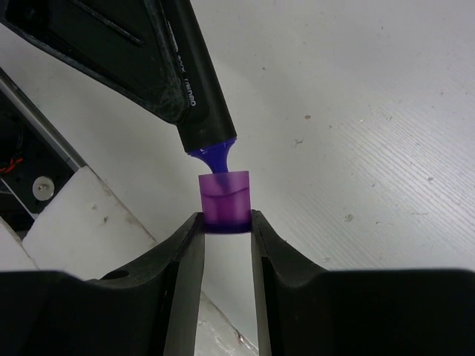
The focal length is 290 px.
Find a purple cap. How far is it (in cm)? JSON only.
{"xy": [225, 190], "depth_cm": 14.1}
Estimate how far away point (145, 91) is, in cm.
13.2
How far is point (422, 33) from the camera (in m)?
0.28
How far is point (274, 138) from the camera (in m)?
0.30
